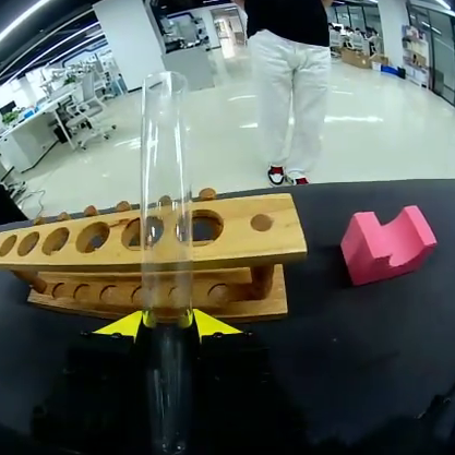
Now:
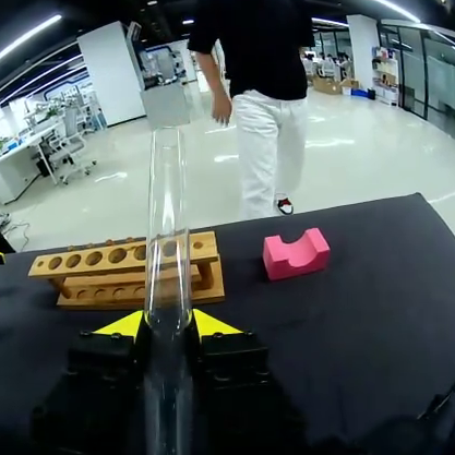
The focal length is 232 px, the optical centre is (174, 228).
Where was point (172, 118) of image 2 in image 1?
[196, 82]
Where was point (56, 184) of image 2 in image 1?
[74, 150]
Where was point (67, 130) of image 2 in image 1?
[84, 95]
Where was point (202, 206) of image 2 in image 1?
[228, 172]
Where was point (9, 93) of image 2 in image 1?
[24, 64]
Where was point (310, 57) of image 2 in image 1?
[338, 29]
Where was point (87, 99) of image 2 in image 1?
[107, 66]
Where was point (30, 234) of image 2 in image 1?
[45, 201]
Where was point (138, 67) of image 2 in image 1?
[158, 31]
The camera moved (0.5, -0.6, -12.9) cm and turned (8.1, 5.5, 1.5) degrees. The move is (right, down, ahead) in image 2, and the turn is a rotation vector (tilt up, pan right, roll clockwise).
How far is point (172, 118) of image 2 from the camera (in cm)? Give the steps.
Match in image 1: (196, 82)
Lens distortion: too large to triangulate
Estimated depth ≈ 349.1 cm
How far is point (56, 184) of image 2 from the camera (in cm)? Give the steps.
Match in image 1: (74, 150)
Lens distortion: too large to triangulate
Estimated depth ≈ 294.4 cm
